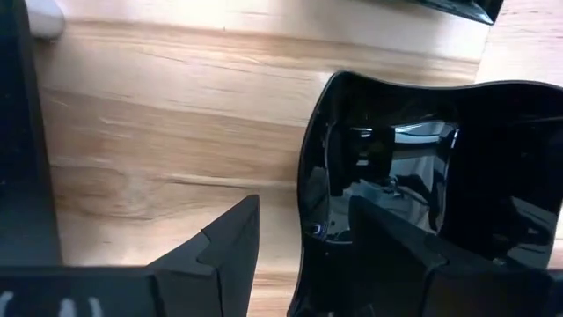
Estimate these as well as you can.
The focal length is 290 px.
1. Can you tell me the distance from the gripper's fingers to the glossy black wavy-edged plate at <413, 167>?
4.8 centimeters
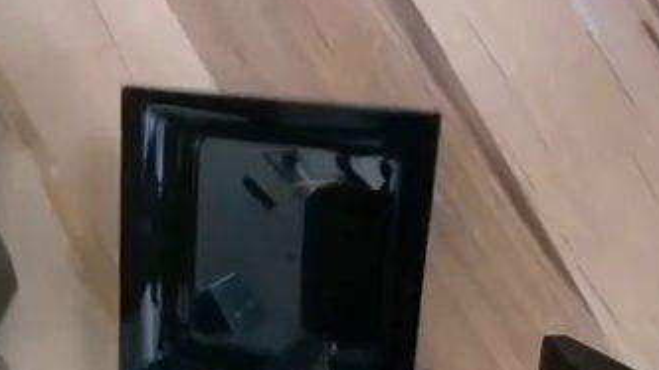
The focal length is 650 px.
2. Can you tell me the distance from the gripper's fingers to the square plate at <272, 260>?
4.2 centimeters
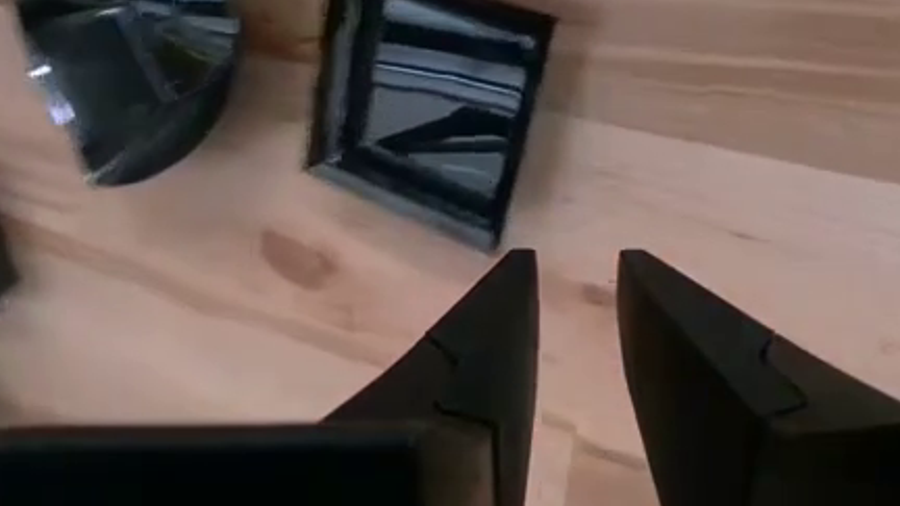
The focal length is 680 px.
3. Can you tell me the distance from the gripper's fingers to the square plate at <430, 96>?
8.2 centimeters
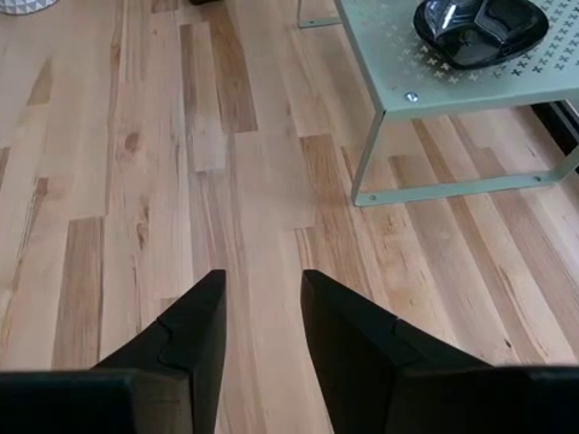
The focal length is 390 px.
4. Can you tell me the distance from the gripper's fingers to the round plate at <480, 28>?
29.7 centimeters
